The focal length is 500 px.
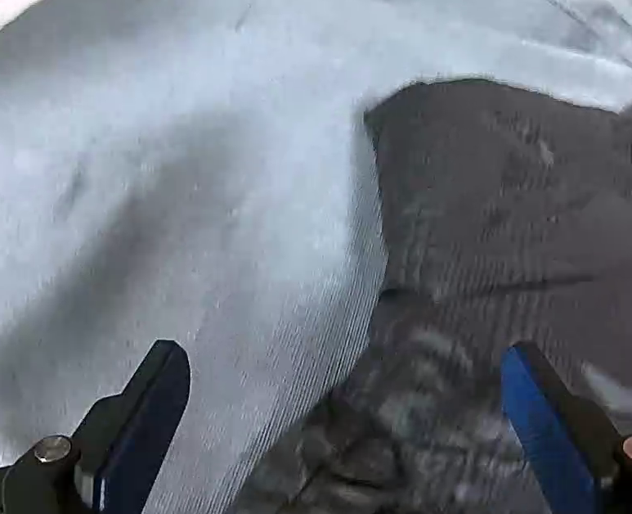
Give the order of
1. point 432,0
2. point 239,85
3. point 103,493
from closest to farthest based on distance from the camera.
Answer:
point 103,493 → point 239,85 → point 432,0

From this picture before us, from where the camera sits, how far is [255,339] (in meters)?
0.194

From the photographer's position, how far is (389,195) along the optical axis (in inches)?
8.23

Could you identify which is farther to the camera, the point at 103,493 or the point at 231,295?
the point at 231,295

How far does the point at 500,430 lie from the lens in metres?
0.168

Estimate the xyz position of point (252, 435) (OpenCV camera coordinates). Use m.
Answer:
(-0.023, 0.065, 0.174)

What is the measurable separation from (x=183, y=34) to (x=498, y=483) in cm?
30.2

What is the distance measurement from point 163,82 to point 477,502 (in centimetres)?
26.3

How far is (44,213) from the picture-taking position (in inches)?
8.42

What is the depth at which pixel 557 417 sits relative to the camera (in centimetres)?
8.1

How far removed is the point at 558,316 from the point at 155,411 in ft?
0.519

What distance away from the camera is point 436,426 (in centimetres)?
15.7

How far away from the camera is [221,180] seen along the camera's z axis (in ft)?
0.770

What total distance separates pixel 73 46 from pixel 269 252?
0.670ft

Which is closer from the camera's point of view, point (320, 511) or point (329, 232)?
point (320, 511)

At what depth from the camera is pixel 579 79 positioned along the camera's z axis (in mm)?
339

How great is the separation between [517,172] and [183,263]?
0.153m

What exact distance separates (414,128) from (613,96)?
0.736 ft

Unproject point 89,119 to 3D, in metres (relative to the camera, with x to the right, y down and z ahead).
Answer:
(-0.126, -0.073, 0.249)

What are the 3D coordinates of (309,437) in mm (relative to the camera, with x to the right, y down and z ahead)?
(-3, 60, 161)

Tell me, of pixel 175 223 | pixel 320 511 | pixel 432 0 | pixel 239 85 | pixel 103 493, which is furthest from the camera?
pixel 432 0

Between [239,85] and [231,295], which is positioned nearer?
[231,295]

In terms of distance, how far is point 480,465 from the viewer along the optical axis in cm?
15.9
